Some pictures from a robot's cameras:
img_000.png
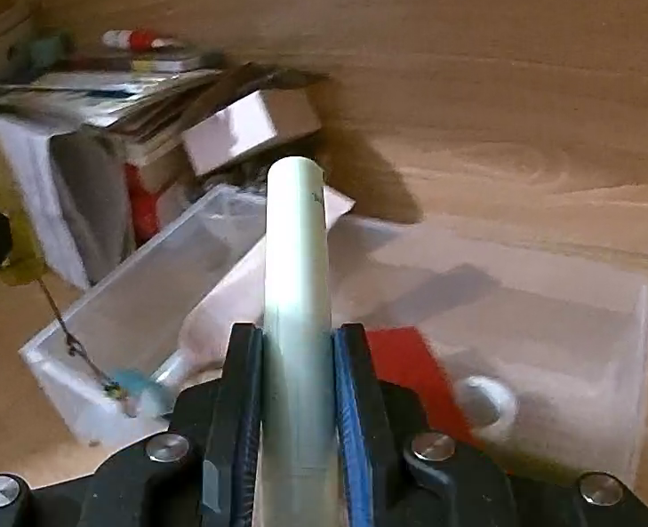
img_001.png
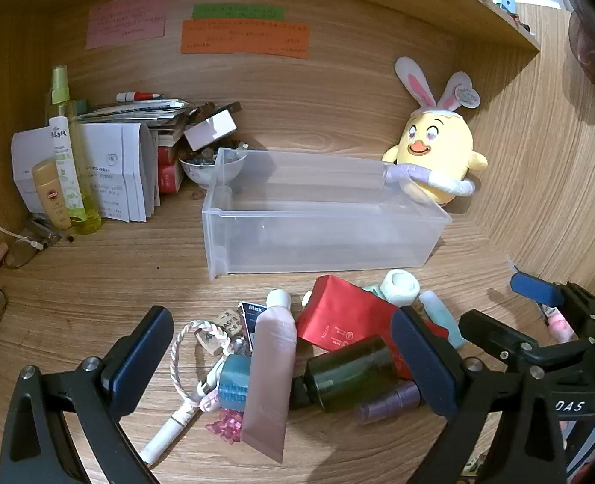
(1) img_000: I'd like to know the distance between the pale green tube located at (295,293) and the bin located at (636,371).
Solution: 155 mm
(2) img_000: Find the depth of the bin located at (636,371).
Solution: 194 mm
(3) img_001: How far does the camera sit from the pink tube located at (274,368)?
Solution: 147 mm
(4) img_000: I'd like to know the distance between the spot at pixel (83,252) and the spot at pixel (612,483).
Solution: 366 mm
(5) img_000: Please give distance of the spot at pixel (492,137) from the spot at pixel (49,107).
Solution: 312 mm
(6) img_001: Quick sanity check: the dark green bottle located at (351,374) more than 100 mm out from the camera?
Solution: Yes
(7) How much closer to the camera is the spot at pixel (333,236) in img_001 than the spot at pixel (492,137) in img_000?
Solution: 114 mm
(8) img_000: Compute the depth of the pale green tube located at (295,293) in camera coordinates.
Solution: 124 mm
